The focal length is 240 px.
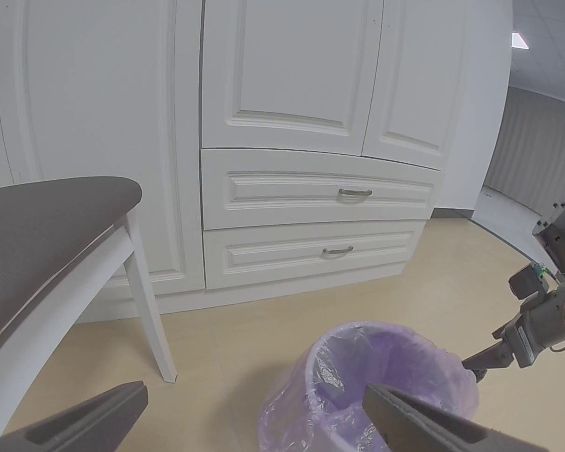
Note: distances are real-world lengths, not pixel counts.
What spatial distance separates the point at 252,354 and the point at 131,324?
35.4cm

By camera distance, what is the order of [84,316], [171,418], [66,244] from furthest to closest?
[84,316], [171,418], [66,244]

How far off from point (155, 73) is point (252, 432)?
703mm

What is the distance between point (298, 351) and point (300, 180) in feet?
1.403

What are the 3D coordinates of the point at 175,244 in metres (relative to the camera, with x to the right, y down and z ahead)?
(-0.247, 0.039, 0.522)

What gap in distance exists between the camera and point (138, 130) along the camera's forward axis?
393 millimetres

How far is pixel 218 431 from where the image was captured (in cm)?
34.4

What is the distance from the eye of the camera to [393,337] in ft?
1.157

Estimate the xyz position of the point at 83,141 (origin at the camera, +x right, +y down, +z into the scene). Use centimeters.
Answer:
(-36.3, -17.6, 35.4)

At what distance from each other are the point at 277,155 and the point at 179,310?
49.3cm

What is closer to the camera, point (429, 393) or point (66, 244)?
point (66, 244)

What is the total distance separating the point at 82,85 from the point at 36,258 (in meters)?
0.396

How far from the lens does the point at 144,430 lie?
1.008ft

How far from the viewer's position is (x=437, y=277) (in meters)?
0.993

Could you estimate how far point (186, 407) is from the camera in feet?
1.231

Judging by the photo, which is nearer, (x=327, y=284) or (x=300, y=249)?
(x=300, y=249)

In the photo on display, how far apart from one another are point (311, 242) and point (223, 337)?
35.7 centimetres

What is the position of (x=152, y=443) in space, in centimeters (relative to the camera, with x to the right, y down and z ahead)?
(-23.8, 40.3, 28.8)

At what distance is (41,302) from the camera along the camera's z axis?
11.7cm

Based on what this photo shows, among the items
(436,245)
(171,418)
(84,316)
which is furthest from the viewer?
(436,245)

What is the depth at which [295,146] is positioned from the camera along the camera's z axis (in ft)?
1.765

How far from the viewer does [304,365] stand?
0.283m
